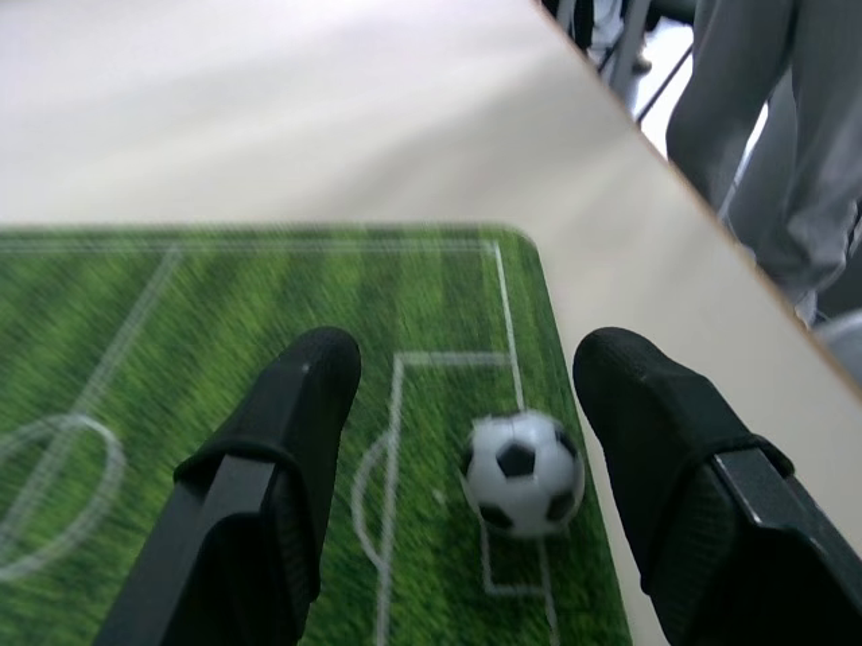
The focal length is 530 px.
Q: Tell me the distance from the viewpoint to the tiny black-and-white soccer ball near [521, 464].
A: 0.10 meters
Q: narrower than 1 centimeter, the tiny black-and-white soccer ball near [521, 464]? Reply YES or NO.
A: NO
